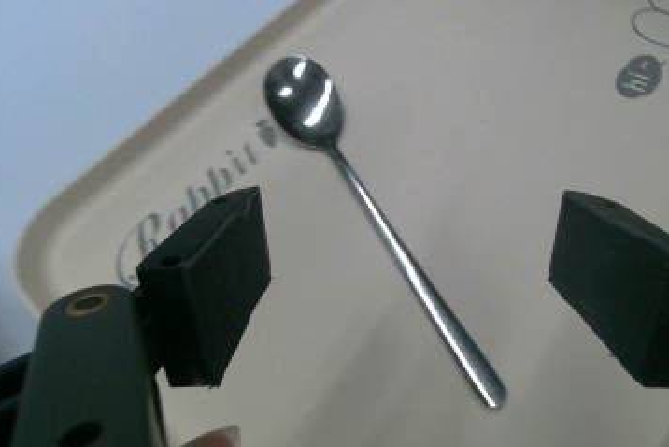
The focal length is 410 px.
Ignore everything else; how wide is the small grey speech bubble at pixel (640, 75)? ~2.1 cm
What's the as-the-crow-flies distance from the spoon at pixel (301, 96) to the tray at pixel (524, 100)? ~11.2 cm
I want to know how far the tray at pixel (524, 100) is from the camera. ~20.4 cm
